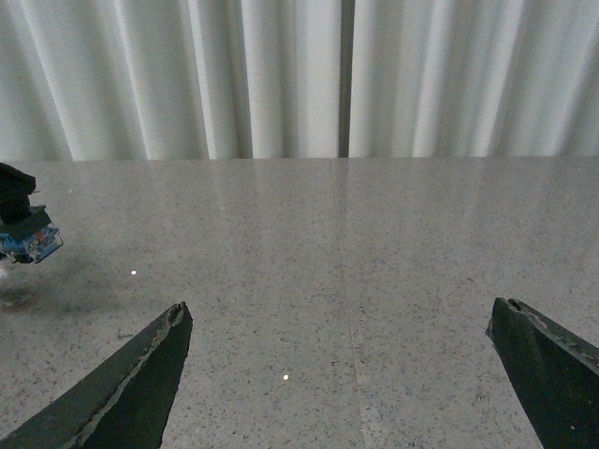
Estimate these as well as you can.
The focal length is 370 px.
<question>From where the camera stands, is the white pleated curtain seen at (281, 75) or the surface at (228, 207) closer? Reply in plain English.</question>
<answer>Comparing the white pleated curtain seen at (281, 75) and the surface at (228, 207), the smaller distance from the camera belongs to the surface at (228, 207).</answer>
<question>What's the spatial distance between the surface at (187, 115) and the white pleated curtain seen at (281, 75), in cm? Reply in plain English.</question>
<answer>The vector from the surface at (187, 115) to the white pleated curtain seen at (281, 75) has a length of 19.5 centimeters.</answer>
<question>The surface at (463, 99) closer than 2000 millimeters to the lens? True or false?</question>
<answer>true</answer>
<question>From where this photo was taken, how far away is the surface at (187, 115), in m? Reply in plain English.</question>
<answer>The surface at (187, 115) is at a depth of 0.702 meters.</answer>
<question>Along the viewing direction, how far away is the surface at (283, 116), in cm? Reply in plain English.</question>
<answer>From where the picture was taken, the surface at (283, 116) is about 68.6 centimeters away.</answer>
